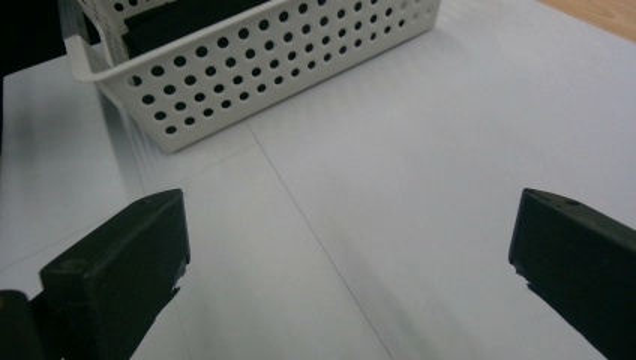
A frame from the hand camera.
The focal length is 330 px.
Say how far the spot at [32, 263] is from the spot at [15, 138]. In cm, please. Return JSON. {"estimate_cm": 14.6}
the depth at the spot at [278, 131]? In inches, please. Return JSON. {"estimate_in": 10.2}
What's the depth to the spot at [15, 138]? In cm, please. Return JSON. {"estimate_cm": 29.7}
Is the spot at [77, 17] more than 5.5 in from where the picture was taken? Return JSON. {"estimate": true}
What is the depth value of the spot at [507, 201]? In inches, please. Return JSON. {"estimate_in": 7.9}
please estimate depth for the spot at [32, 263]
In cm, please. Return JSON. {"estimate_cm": 22.2}
